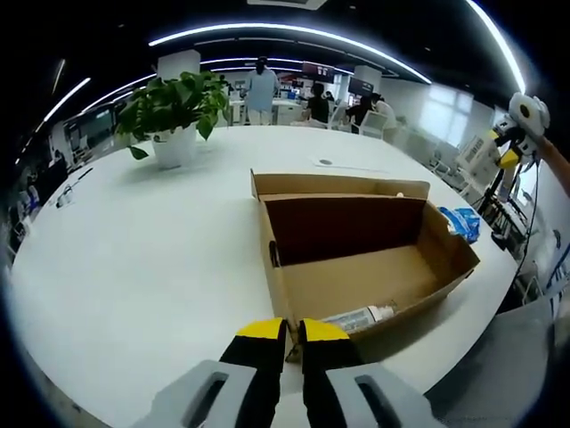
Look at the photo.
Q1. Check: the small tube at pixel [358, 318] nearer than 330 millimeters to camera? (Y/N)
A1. Y.

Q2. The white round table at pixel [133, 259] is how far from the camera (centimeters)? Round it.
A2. About 22 centimeters.

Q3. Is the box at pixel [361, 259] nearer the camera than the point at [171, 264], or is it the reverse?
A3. The point at [171, 264], it seems.

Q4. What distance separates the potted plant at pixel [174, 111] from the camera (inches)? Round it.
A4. Somewhere near 12 inches.

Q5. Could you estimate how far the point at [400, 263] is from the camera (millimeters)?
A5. The point at [400, 263] sits about 274 millimeters away.

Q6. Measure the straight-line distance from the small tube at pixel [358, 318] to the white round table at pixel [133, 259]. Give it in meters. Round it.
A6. They're about 0.33 meters apart.

